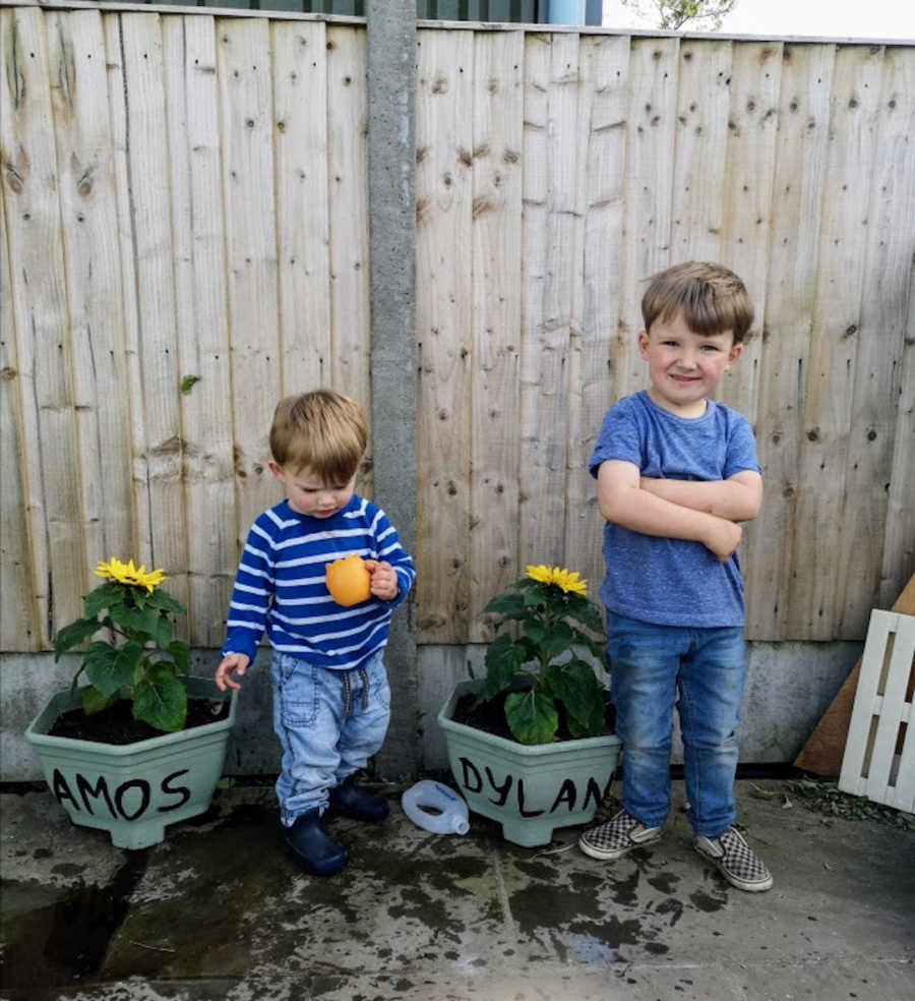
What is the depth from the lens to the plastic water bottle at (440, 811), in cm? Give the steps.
Edges: (401, 807), (467, 808)
Actual size across the view ≈ 22.3 cm
Size in pixels = √((467 − 401)² + (808 − 807)²) = 66 px
Focal length ≈ 880 px
Distance = focal length × actual size ÷ size in pixels = 880 × 22.3 ÷ 66 = 297.3 cm
